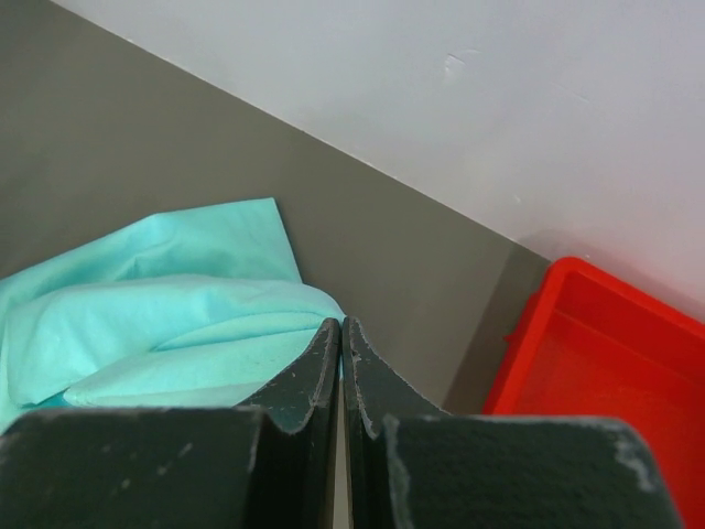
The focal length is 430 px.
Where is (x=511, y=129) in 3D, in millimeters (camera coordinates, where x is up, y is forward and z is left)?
(104, 323, -120)

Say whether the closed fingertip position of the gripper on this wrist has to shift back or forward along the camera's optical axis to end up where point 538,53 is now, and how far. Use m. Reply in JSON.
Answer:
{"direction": "forward", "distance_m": 0.112}

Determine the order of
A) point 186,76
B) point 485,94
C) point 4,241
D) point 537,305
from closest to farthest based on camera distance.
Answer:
point 485,94, point 537,305, point 4,241, point 186,76

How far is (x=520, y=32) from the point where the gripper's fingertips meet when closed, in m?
0.22

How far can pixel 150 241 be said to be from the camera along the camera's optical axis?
0.39 metres

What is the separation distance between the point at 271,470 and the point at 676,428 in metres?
0.51

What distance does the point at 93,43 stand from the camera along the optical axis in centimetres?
47.2

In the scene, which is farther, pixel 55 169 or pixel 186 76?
pixel 186 76

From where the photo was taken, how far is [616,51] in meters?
0.24

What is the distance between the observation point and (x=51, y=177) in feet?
1.39

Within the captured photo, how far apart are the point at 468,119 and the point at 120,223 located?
334 mm

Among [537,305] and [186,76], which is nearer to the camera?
[537,305]

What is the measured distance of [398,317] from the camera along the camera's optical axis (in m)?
0.41

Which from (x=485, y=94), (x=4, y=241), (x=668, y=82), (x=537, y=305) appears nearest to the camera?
(x=668, y=82)

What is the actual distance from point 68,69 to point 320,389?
1.752ft

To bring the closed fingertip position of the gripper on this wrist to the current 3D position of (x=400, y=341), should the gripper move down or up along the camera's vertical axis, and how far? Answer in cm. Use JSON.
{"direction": "down", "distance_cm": 4.9}

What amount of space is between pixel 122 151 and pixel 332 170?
215 millimetres

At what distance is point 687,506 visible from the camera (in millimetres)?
387

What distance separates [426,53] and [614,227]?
0.21m

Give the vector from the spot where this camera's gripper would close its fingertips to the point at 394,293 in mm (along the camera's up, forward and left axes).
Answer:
(-5, 273, -45)

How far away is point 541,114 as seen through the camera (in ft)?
0.98

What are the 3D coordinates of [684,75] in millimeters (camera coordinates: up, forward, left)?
(105, 232, -180)

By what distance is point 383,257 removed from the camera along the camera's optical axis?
0.43m

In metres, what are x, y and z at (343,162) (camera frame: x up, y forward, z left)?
(0.112, 0.458, 0.010)

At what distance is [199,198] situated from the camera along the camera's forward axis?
0.43 meters

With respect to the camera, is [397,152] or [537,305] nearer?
[537,305]

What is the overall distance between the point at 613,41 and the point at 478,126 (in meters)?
0.11
